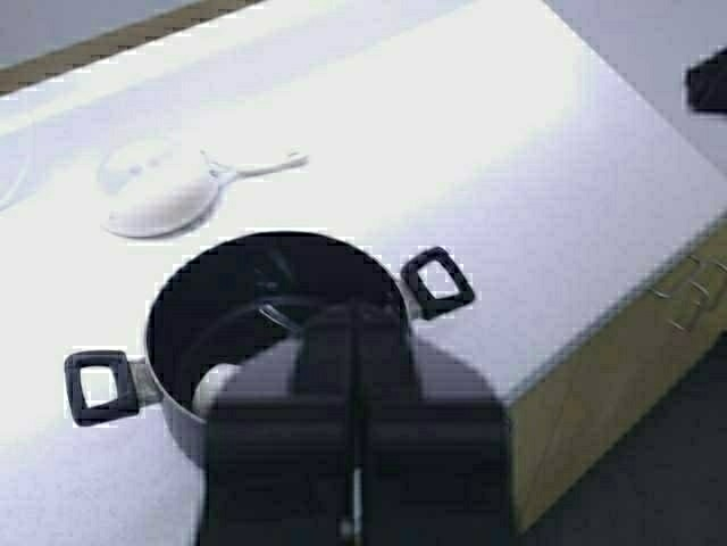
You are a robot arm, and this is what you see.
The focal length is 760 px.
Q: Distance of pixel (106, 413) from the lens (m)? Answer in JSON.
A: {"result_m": 0.582}
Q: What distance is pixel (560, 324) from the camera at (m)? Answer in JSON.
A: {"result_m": 0.765}
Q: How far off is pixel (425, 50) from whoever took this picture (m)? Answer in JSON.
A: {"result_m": 1.122}
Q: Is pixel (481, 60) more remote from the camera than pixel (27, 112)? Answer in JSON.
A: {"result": true}
